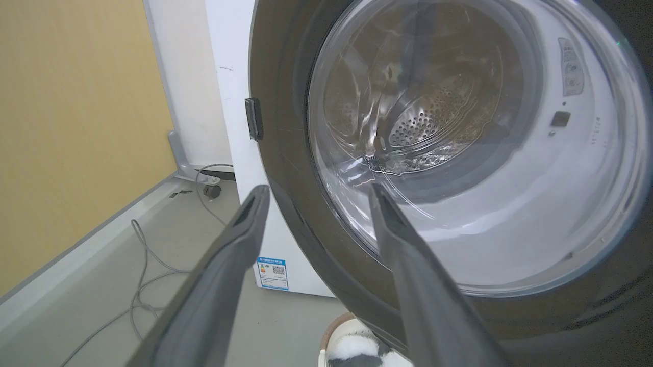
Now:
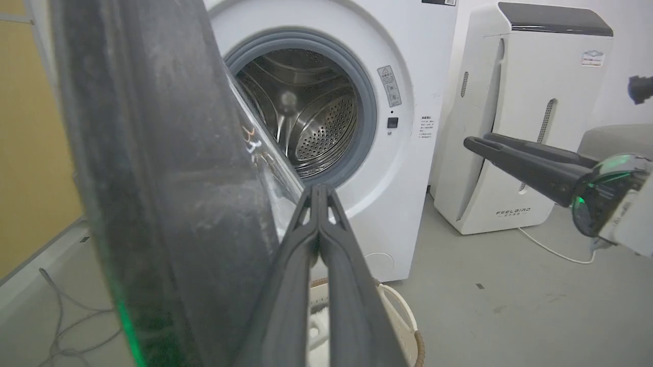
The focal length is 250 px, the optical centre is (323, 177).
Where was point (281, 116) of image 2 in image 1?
[378, 92]
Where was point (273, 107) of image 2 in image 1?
[368, 81]
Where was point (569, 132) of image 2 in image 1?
out of view
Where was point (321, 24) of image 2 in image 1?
out of view
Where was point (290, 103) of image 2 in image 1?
[390, 78]
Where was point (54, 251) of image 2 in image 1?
[147, 202]
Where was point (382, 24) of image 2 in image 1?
out of view
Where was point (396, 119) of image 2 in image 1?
[567, 115]
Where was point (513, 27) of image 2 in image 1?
out of view
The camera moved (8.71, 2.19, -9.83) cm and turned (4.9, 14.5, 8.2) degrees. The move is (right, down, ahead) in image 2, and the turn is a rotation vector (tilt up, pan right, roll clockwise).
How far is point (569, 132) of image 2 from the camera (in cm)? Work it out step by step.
Same point in image 1: out of view, so can't triangulate
Depth ≈ 73.4 cm
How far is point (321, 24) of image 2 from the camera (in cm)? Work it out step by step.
Same point in image 1: out of view, so can't triangulate
Depth ≈ 43.2 cm
